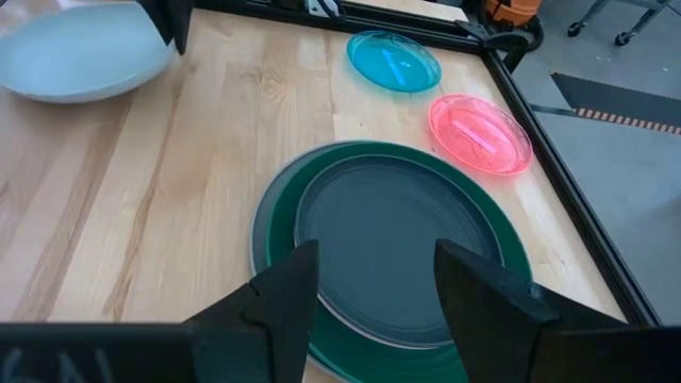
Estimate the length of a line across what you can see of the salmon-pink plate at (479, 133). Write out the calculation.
True size ≈ 15.7 cm
Opposite edges: (430, 109), (530, 159)
Size in pixels = sqrt((530 - 430)^2 + (159 - 109)^2) = 112 px
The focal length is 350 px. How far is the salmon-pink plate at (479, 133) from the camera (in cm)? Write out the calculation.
Depth = focal length * true size / size in pixels = 350 * 15.7 / 112 = 49.1 cm
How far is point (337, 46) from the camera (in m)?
0.55
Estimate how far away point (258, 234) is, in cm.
30.2
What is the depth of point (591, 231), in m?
0.41
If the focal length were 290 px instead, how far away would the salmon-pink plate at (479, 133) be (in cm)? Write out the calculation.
Depth = focal length * true size / size in pixels = 290 * 15.7 / 112 = 40.7 cm
